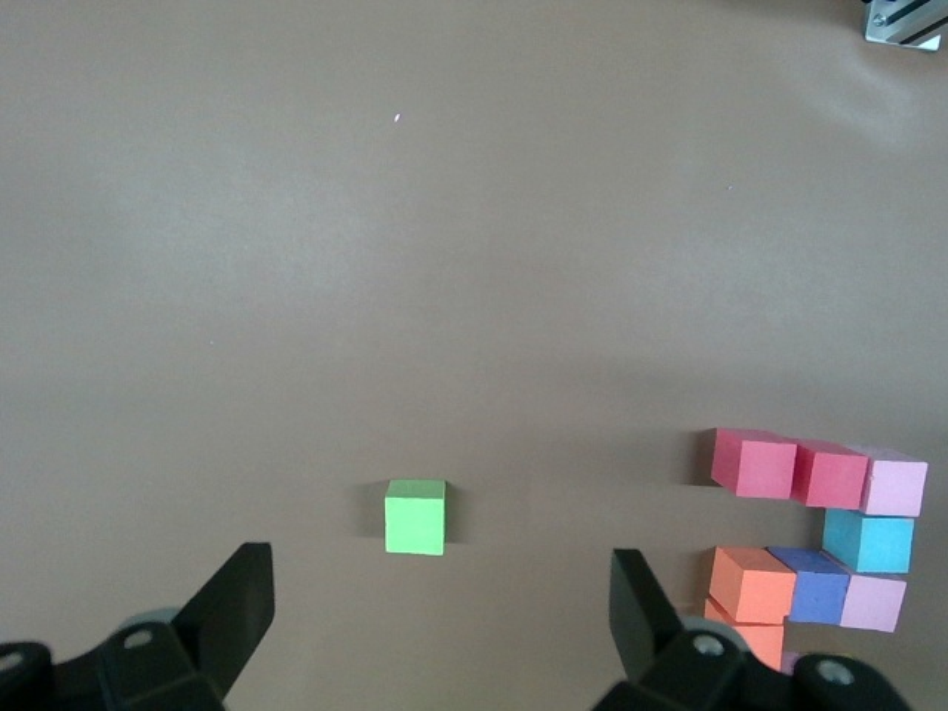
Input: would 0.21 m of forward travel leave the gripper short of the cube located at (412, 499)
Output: yes
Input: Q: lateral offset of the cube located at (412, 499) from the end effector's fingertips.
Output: The lateral move that lines the hand up with the cube located at (412, 499) is 0.057 m left.
